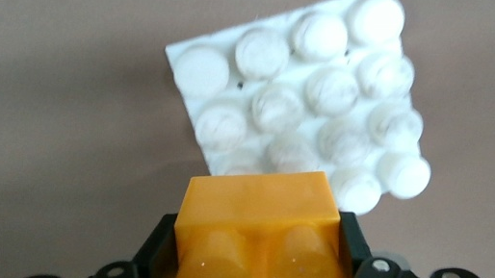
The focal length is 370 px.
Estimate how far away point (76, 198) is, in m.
0.213
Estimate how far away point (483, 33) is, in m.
0.229
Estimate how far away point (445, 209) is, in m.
0.257
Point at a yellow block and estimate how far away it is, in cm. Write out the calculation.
Location: (249, 232)
Edges: (177, 244), (338, 242)
Apparent size = sqrt((338 - 177)**2 + (244 - 242)**2) = 161 px
True size ~ 6.0 cm
Depth = focal length * true size / apparent size = 370 * 6.0 / 161 = 13.8 cm
